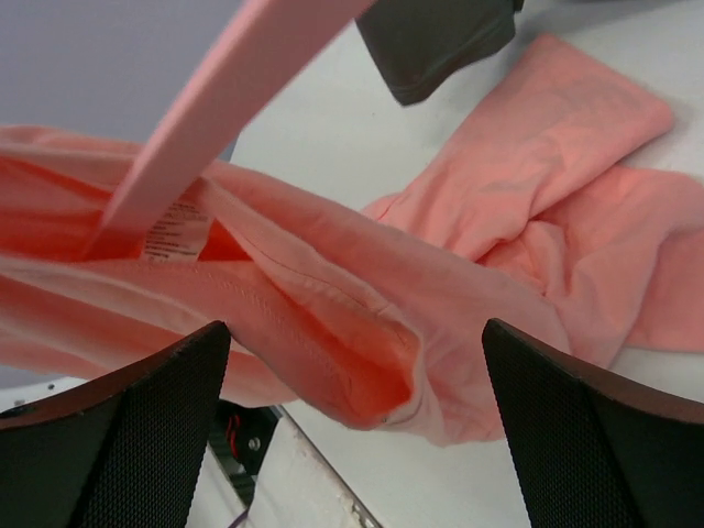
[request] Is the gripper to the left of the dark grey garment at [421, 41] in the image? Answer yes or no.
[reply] Yes
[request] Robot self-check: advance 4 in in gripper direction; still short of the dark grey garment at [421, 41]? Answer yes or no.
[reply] Yes
